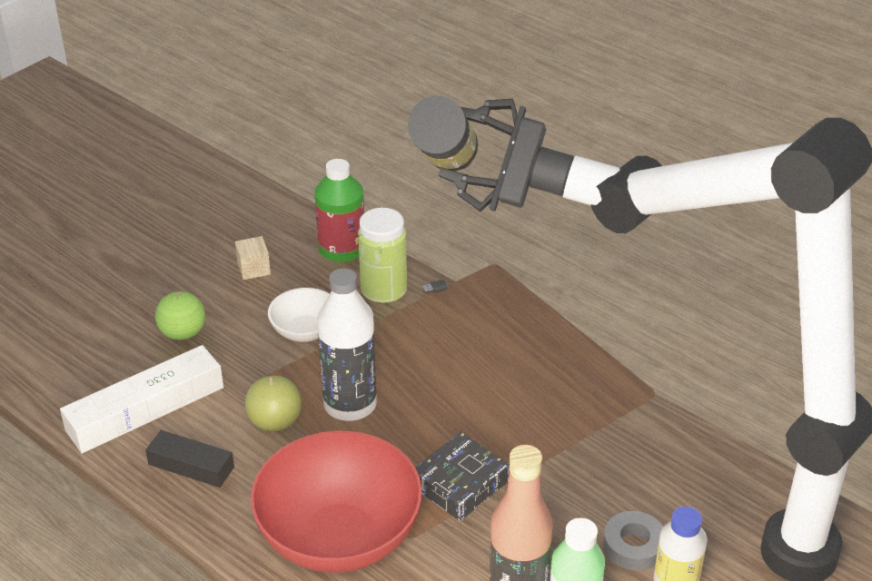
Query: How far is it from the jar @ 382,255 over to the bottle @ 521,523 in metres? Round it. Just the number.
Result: 0.5
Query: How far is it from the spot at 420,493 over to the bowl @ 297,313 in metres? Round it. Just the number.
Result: 0.4
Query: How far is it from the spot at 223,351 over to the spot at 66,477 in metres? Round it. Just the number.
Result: 1.2
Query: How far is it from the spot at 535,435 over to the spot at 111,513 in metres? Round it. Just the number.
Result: 1.3
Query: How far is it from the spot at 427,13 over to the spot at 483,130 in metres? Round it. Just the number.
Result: 0.6
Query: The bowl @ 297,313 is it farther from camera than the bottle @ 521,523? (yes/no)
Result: yes
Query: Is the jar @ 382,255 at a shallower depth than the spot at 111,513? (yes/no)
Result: yes
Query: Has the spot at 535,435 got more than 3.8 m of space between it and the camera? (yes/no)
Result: no
